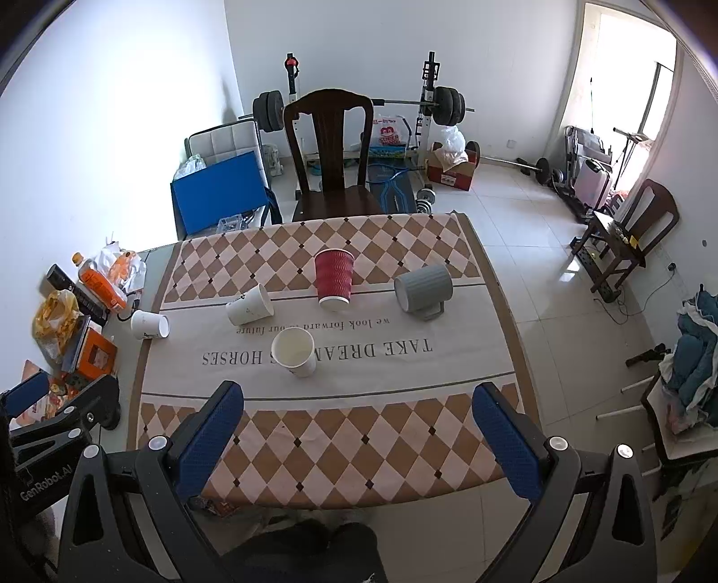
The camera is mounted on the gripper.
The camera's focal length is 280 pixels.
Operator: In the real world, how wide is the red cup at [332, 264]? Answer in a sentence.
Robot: The red cup at [332, 264] is approximately 7.4 cm in width.
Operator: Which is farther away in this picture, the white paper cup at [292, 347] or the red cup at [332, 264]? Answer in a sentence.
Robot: Of the white paper cup at [292, 347] and the red cup at [332, 264], the one with the larger depth is the red cup.
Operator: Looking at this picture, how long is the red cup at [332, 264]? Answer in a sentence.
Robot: Physically, the red cup at [332, 264] is about 13.1 cm in length.
